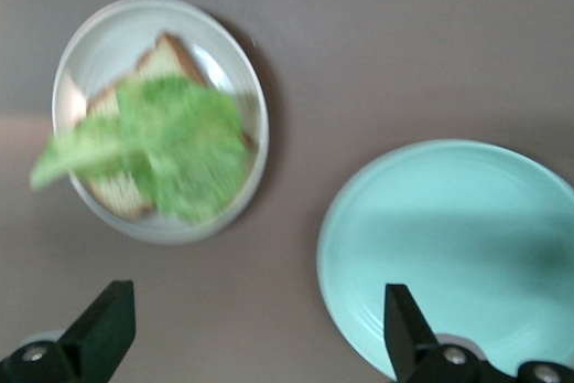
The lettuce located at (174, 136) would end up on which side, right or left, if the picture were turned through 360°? left
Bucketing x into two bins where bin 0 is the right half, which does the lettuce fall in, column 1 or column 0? column 1
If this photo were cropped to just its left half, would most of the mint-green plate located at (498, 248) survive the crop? no
